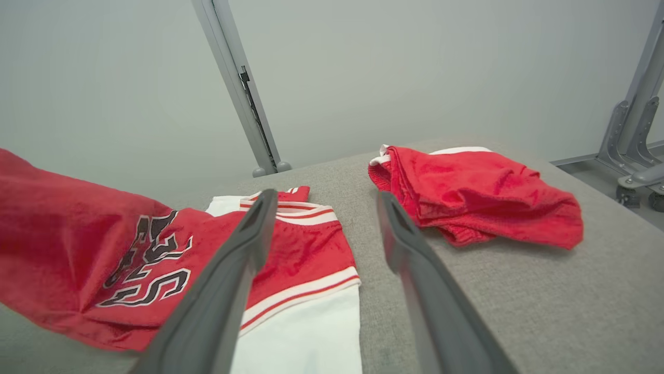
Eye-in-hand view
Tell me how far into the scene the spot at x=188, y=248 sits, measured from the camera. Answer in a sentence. The distance between the camera and the spot at x=188, y=248 comes out to 22.3 cm.
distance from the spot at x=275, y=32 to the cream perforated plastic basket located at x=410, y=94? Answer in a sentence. I don't see any cream perforated plastic basket in this image.
